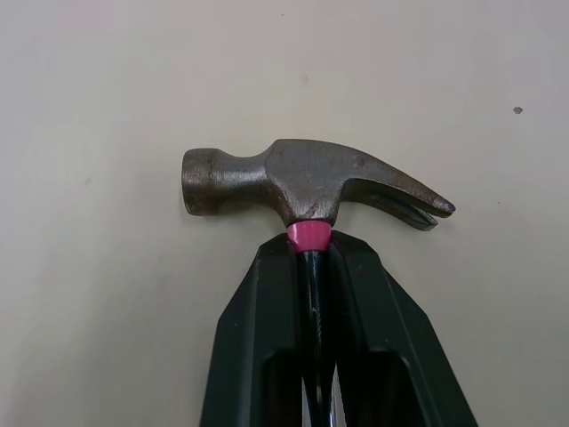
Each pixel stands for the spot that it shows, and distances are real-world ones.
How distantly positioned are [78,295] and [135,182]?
0.041m

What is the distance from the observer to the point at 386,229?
0.112 m

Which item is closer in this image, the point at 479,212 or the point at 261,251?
the point at 261,251

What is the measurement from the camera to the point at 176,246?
11.2cm

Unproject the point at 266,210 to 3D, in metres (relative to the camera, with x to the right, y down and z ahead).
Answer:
(-0.005, 0.000, 0.115)

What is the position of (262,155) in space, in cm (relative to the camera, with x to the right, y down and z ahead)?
(-0.6, -1.6, 10.1)

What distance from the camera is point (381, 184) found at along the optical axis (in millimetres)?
95

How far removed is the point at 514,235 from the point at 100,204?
138 mm

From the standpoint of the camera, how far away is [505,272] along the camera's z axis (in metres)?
0.105

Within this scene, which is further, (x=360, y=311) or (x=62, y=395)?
(x=62, y=395)

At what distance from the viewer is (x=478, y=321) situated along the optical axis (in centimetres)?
10.0

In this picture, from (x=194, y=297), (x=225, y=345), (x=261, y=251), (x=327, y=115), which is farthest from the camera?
(x=327, y=115)

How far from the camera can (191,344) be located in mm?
99

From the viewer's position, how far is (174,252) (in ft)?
0.366

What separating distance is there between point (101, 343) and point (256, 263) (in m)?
0.060

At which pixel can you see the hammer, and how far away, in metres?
[302, 182], 0.096 metres

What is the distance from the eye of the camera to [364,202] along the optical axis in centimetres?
10.6

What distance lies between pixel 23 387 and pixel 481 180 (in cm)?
15.7
